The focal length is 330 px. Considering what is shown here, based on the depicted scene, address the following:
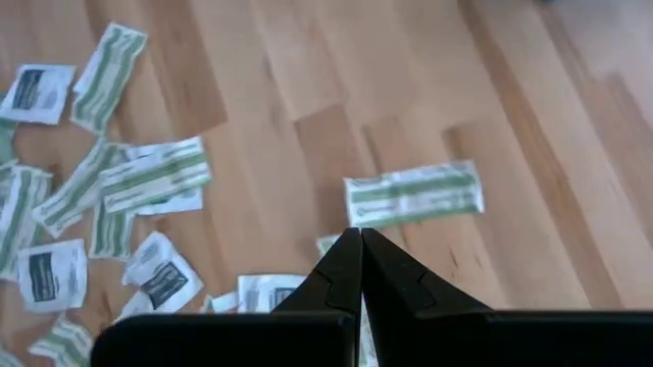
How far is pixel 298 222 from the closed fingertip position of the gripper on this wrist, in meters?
0.121

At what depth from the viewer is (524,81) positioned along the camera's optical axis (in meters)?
0.210

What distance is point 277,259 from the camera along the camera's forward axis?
22.5 centimetres

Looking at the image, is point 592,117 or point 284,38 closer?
point 592,117

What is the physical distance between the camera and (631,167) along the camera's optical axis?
0.638 ft

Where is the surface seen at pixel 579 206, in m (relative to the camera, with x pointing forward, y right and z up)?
(0.197, 0.148, -0.013)

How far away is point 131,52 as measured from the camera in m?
0.262

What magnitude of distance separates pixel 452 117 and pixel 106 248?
0.261 m

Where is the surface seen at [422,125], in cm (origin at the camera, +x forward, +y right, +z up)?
(21.8, 5.9, 3.8)

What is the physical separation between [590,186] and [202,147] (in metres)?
0.255

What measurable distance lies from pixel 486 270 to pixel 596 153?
0.097 m

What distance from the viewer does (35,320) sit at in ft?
0.809

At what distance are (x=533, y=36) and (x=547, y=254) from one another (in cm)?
13.8

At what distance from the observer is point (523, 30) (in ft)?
0.700

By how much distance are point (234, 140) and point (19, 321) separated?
0.214 meters

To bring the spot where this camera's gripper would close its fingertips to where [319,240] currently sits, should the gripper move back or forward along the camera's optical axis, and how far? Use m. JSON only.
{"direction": "forward", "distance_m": 0.112}

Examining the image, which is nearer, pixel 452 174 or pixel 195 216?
pixel 452 174

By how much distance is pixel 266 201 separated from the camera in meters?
0.230

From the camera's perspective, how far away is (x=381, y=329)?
0.079 m

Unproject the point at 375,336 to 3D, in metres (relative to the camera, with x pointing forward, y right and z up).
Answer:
(0.084, 0.011, -0.039)

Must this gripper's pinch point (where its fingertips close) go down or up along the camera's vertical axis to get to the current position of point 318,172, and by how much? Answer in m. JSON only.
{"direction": "up", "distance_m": 0.026}

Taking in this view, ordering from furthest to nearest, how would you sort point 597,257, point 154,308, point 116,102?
point 116,102 → point 154,308 → point 597,257

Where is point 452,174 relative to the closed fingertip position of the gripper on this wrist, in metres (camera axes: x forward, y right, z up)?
(0.102, 0.066, 0.024)

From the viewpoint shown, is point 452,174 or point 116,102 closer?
point 452,174

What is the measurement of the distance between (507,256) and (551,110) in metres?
0.095

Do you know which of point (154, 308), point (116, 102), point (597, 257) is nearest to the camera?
point (597, 257)

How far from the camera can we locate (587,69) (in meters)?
0.204
